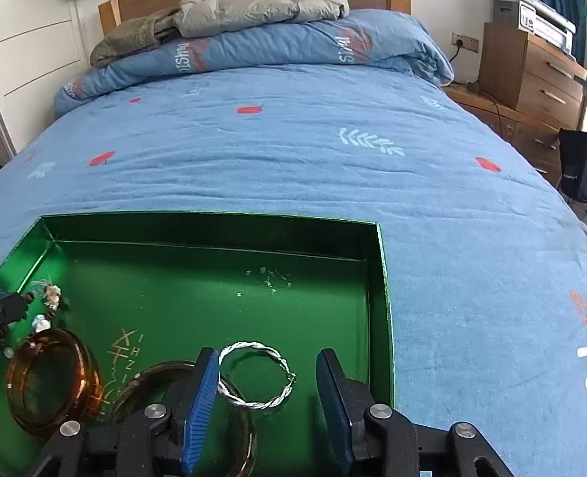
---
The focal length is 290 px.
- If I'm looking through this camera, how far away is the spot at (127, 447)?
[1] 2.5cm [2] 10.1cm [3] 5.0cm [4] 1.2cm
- [3]
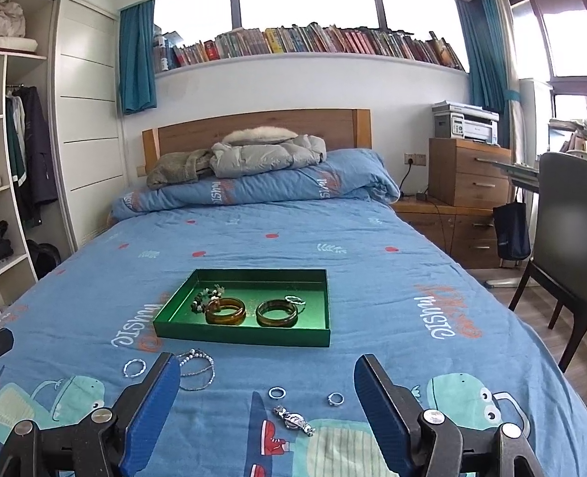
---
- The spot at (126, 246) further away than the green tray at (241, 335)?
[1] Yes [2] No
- [1]
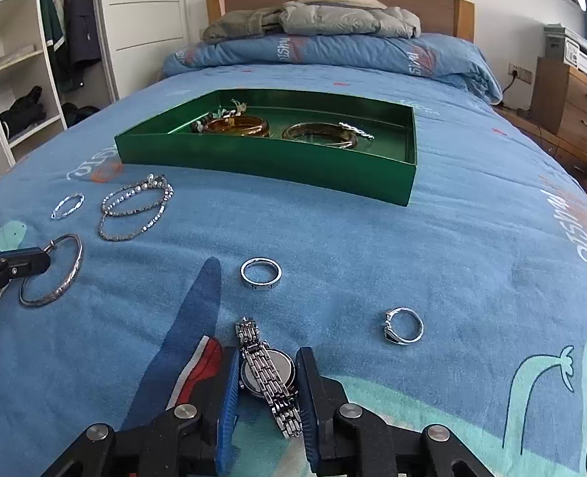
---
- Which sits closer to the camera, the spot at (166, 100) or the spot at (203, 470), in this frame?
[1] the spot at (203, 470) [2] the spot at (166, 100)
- [1]
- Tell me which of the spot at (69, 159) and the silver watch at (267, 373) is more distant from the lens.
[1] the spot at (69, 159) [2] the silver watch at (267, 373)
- [1]
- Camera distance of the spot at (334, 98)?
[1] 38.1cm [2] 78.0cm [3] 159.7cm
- [1]
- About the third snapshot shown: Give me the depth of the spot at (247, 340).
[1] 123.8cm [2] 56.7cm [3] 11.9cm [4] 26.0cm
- [3]
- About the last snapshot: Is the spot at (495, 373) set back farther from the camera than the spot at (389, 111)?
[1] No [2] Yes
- [1]
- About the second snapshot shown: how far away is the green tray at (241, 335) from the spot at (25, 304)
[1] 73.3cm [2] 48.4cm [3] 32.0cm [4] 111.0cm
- [1]
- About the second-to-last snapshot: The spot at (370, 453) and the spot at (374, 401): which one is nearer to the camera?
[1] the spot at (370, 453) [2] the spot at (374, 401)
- [2]
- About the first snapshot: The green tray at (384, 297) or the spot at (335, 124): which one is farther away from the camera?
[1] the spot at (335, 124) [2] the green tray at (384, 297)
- [1]
